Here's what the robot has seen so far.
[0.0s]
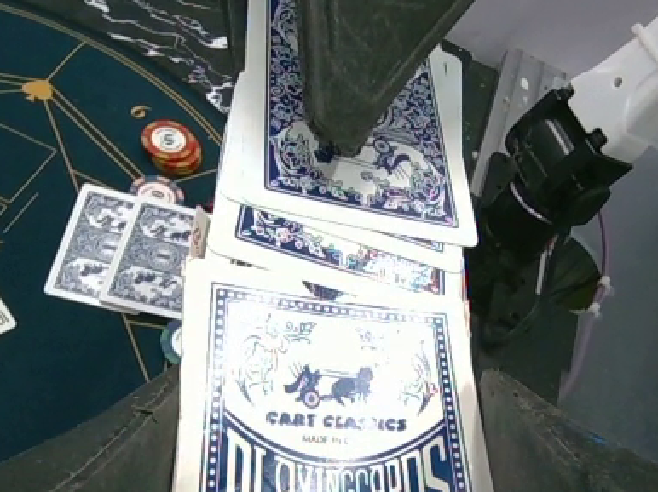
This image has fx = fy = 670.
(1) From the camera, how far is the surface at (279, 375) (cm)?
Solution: 13.3 cm
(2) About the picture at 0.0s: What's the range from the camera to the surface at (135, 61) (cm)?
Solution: 59.4 cm
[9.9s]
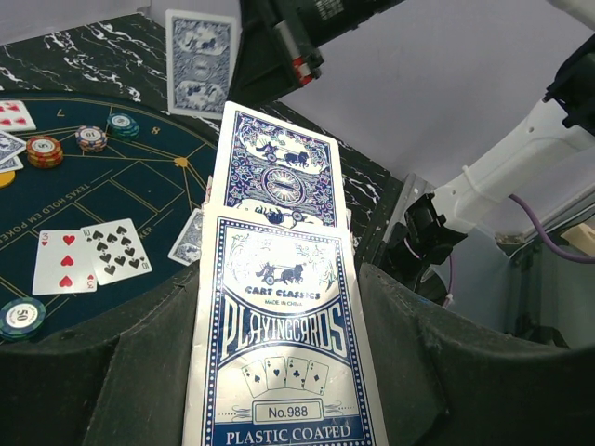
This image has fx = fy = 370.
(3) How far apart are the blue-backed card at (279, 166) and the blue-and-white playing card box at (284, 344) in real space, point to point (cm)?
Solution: 8.2 cm
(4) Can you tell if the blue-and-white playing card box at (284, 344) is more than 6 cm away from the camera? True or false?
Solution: true
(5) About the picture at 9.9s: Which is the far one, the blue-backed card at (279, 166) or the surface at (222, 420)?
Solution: the blue-backed card at (279, 166)
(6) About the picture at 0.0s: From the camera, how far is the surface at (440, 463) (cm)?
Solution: 13.1 cm
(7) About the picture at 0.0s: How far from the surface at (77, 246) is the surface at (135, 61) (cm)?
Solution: 20.2 cm
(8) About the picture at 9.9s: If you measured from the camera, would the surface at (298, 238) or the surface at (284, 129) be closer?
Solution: the surface at (298, 238)
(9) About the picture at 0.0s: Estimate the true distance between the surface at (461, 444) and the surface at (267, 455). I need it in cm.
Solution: 4.1 cm
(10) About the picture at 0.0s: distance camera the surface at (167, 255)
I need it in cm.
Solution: 47.6 cm
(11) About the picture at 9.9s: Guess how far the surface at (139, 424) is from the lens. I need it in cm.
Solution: 8.0 cm
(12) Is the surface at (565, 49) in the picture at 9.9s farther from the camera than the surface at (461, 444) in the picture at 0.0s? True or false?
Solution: true
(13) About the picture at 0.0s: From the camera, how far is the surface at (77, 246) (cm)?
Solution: 46.8 cm
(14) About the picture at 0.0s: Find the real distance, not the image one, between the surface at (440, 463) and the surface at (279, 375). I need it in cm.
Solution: 3.7 cm
